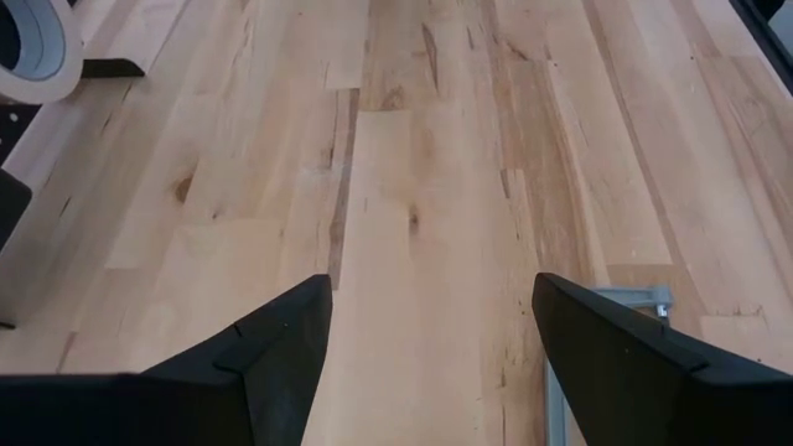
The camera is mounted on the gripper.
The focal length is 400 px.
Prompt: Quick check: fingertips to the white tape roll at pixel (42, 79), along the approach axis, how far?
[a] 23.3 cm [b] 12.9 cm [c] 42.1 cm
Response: [a] 23.3 cm

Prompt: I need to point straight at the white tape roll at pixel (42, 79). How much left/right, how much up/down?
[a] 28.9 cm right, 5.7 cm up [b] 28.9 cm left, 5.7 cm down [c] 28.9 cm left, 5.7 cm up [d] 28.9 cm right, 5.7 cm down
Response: [c] 28.9 cm left, 5.7 cm up

